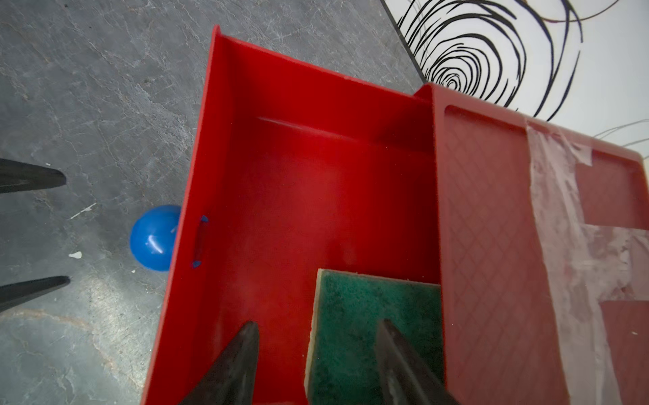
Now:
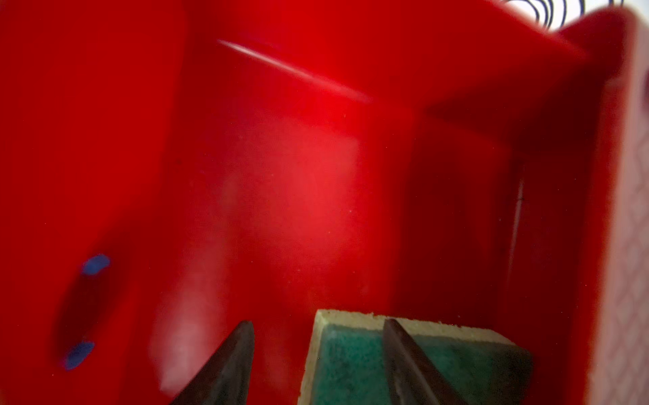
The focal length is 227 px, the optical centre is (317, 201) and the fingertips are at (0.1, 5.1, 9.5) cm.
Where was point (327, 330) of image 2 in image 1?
[324, 272]
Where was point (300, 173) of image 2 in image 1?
[303, 185]
